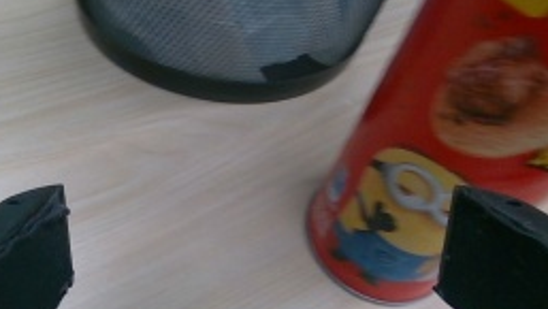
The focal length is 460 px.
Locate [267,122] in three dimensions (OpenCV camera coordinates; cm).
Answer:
(-0.4, -1.7, 25.9)

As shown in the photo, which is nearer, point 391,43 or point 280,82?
point 280,82

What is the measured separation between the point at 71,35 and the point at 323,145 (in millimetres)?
161

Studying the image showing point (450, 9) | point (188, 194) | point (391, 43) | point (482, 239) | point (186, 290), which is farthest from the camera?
point (391, 43)

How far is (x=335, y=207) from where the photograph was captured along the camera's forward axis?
188 millimetres

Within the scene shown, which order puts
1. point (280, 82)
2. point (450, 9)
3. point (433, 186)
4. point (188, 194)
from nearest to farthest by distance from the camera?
point (450, 9), point (433, 186), point (188, 194), point (280, 82)

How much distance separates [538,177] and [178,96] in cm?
18.0

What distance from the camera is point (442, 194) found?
0.147 meters

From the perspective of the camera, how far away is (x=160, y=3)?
8.56 inches

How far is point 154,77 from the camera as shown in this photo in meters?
0.252

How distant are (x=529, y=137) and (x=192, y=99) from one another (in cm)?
17.4

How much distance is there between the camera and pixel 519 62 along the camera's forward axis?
0.378 feet

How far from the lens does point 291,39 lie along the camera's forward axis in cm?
23.6

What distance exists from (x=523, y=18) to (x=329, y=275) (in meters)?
0.131

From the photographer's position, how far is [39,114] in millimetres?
227

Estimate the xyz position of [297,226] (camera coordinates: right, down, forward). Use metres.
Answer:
(0.010, 0.034, 0.220)

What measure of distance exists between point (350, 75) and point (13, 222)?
0.828 feet

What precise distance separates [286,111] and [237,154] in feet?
0.144

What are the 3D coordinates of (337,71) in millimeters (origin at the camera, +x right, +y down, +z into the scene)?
(37, -49, 284)

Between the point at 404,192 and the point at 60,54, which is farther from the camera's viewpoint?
the point at 60,54

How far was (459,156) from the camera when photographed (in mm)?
136

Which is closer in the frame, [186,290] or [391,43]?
[186,290]

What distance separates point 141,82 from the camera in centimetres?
25.7
